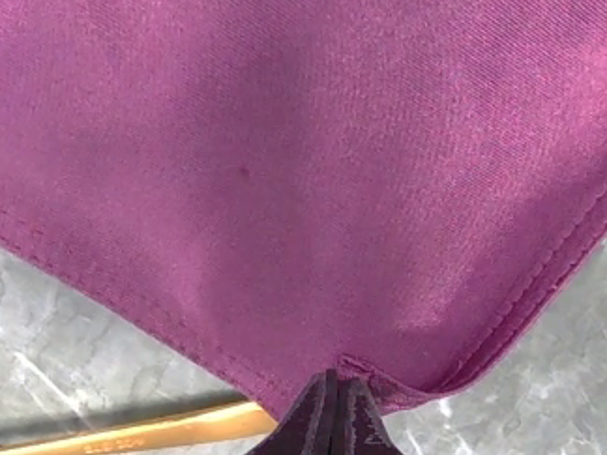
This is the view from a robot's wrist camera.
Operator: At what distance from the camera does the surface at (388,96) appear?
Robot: 5.6 in
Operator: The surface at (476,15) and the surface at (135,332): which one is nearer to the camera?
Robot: the surface at (476,15)
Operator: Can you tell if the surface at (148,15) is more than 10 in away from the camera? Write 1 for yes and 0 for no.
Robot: 0
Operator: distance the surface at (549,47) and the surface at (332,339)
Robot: 3.0 in
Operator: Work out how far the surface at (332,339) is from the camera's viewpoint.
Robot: 6.5 in
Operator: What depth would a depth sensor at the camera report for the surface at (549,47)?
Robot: 5.5 in
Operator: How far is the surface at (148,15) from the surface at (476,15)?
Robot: 2.3 in
